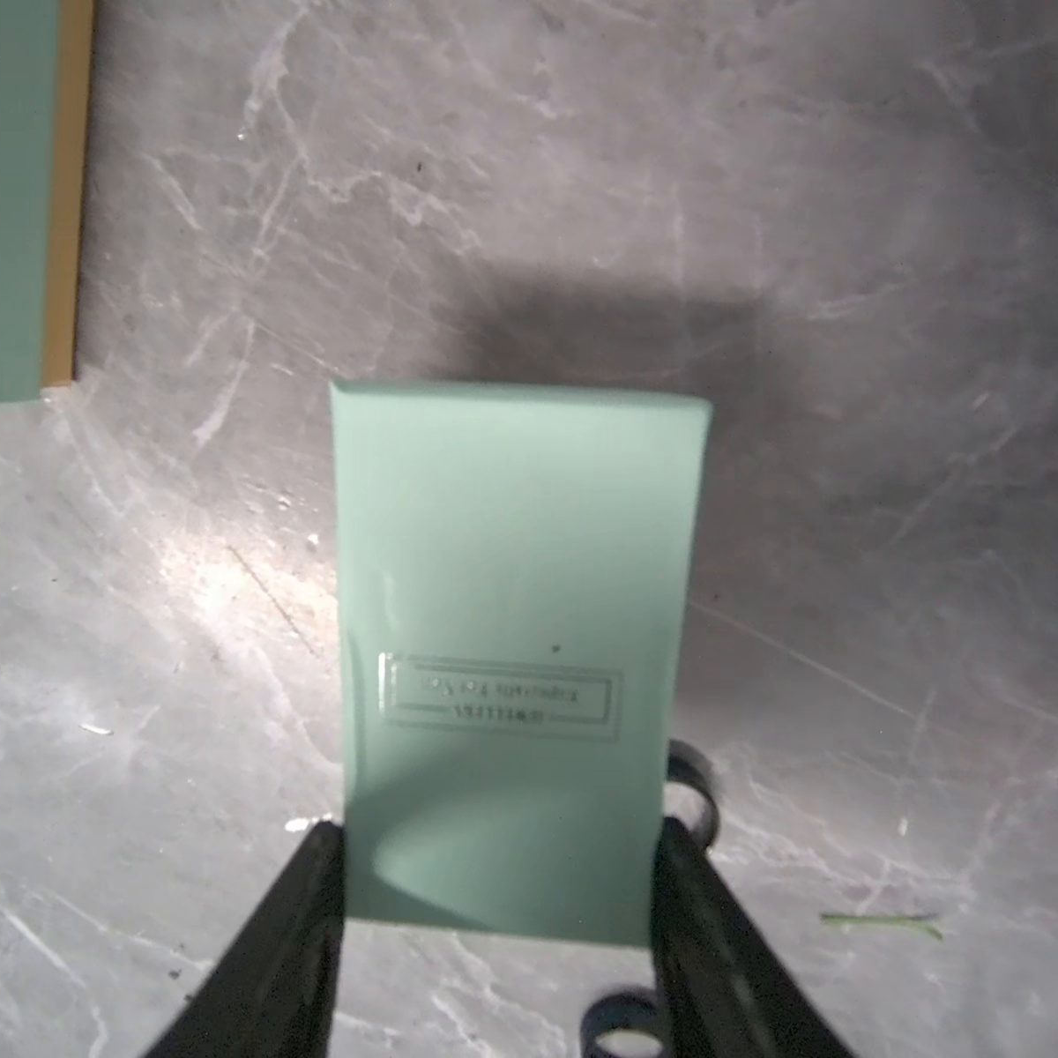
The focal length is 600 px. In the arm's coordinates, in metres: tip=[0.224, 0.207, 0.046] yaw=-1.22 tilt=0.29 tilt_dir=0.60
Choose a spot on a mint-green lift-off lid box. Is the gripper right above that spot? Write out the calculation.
Mint-green lift-off lid box: at (514, 497)
Going straight down, the gripper lands at: (481, 856)
Gap right in the image: about 0.004 m
Gap up in the image: about 0.055 m
Image right, in the arm's axes = (cos(yaw), sin(yaw)) = (cos(-1.22), sin(-1.22)) = (0.344, -0.939)
Image up, in the arm's axes = (-sin(yaw), cos(yaw)) = (0.939, 0.344)
Move = gap right * image right + gap up * image up = 0.004 * (0.344, -0.939) + 0.055 * (0.939, 0.344) = (0.053, 0.015) m
New position = tip + move = (0.224, 0.207) + (0.053, 0.015) = (0.277, 0.222) m
Length of the move = sqrt(0.053^2 + 0.015^2) = 0.055 m
Lined up (within 0.02 m)? 0.055 >= 0.02, so no
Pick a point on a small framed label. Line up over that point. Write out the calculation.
Small framed label: at (437, 692)
Going straight down, the gripper lands at: (481, 856)
Gap right in the image: about -0.006 m
Gap up in the image: about 0.029 m
Image right, in the arm's axes = (cos(yaw), sin(yaw)) = (cos(-1.22), sin(-1.22)) = (0.344, -0.939)
Image up, in the arm's axes = (-sin(yaw), cos(yaw)) = (0.939, 0.344)
Move = gap right * image right + gap up * image up = -0.006 * (0.344, -0.939) + 0.029 * (0.939, 0.344) = (0.025, 0.016) m
New position = tip + move = (0.224, 0.207) + (0.025, 0.016) = (0.249, 0.223) m
Length of the move = sqrt(0.025^2 + 0.016^2) = 0.030 m
Lined up to begin with (within 0.02 m)? 0.030 >= 0.02, so no
